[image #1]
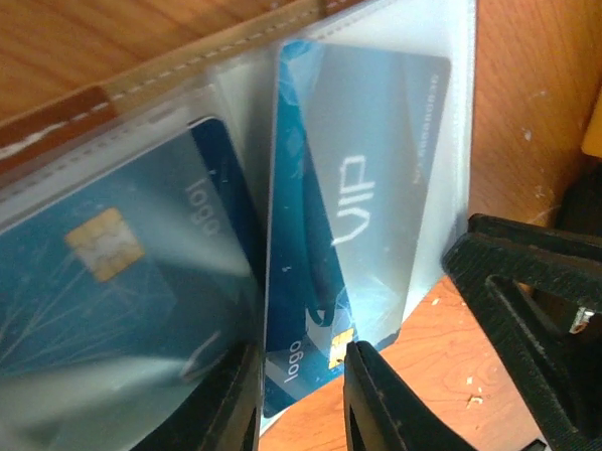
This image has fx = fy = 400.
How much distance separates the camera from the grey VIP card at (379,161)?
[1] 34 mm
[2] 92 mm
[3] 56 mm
2
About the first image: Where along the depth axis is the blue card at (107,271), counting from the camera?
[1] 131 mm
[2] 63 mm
2
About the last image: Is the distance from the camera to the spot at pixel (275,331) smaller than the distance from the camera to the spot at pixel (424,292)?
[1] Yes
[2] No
1
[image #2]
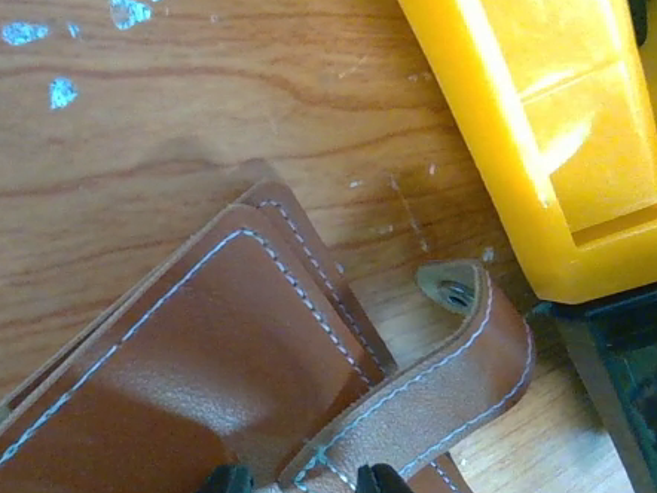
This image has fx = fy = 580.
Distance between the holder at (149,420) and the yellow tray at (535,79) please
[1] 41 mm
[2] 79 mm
2
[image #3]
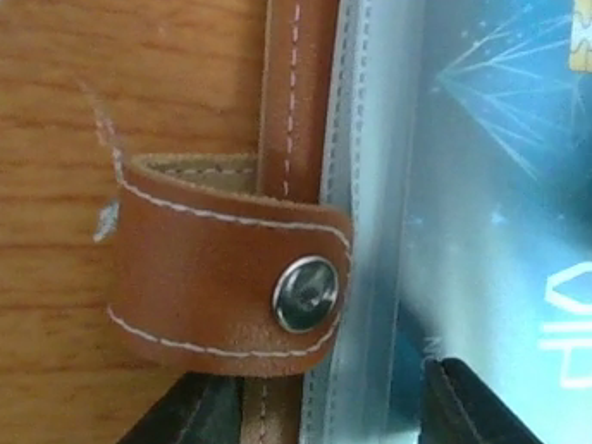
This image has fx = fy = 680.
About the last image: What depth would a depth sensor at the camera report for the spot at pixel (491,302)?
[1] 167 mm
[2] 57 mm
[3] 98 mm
3
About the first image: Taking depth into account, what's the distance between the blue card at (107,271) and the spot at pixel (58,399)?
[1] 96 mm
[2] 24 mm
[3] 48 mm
2
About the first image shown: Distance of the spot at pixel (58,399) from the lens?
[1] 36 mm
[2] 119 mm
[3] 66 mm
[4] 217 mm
3
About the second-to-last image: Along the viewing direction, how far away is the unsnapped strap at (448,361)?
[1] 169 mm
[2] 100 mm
2
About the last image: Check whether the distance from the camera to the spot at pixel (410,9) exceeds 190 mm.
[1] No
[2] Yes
1
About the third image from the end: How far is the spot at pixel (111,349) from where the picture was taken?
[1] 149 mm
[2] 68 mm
2
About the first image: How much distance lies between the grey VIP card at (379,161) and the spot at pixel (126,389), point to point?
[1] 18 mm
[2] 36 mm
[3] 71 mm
3
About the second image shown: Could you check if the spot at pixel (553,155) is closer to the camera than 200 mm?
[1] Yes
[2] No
1
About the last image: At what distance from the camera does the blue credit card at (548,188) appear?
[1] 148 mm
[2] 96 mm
2
